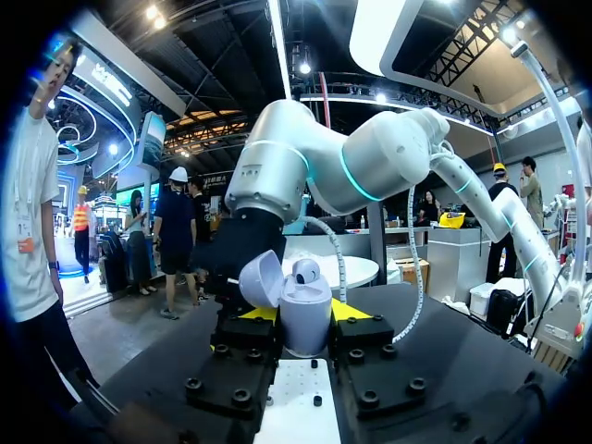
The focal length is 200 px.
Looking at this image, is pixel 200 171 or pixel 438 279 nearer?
pixel 438 279

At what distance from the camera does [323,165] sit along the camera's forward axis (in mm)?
237

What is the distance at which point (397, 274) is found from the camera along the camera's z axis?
106.7cm

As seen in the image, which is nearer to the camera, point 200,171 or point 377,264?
point 377,264

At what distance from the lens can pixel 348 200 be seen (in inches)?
9.58

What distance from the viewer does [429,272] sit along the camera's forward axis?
2.039m

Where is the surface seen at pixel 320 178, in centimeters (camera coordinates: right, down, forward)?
(2.0, -6.2, 24.8)

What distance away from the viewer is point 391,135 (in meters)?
0.174

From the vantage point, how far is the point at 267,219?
0.204 meters

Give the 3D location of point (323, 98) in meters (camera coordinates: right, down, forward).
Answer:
(0.296, -2.075, 2.662)

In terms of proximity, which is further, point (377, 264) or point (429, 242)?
point (429, 242)

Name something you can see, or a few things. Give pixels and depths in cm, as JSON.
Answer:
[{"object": "open case", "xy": [305, 314], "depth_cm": 8.6}]

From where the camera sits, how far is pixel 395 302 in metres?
0.470

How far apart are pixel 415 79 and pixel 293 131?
10.547ft

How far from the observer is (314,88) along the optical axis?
2.773 metres

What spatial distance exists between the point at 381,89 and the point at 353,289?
12.076 ft

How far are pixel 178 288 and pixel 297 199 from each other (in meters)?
3.160

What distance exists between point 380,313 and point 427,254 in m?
2.156
